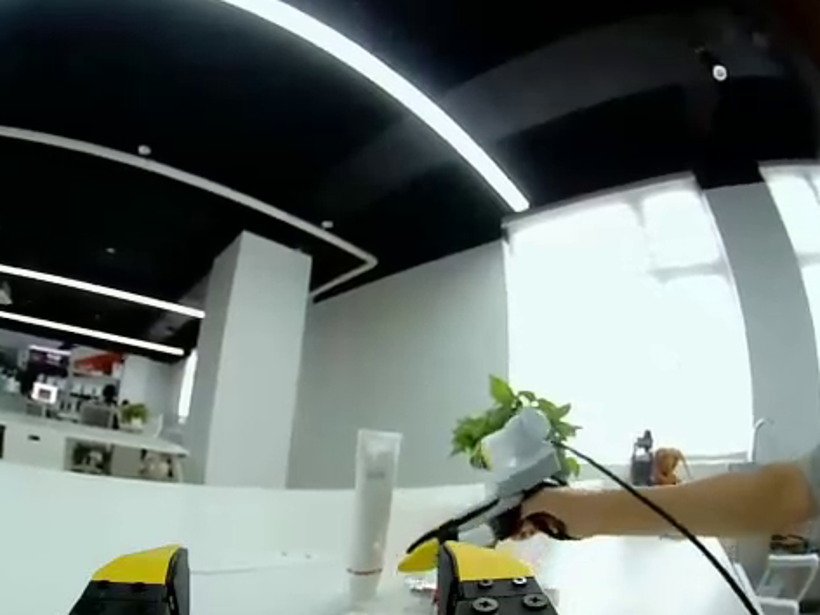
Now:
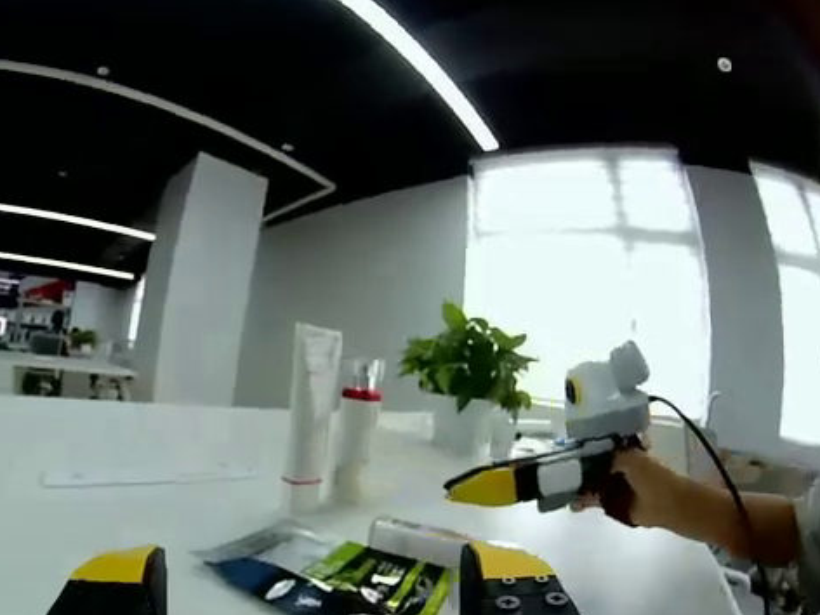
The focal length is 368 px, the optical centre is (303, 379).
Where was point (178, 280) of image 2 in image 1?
[228, 357]
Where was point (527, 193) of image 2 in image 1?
[561, 249]
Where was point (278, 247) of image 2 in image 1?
[326, 323]
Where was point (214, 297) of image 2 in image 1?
[264, 376]
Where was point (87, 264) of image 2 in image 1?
[137, 339]
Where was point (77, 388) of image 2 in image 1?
[128, 462]
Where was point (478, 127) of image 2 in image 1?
[507, 188]
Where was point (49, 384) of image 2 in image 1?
[99, 455]
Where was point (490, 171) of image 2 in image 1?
[523, 231]
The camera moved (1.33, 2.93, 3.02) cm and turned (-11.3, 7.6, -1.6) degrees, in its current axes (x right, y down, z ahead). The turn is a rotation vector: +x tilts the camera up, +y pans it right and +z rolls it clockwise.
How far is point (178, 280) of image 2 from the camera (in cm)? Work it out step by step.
In image 1: (228, 357)
Lens distortion: too large to triangulate
Estimated depth ≈ 264.9 cm
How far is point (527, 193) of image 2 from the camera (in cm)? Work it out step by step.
In image 1: (561, 249)
Lens distortion: too large to triangulate
Estimated depth ≈ 189.6 cm
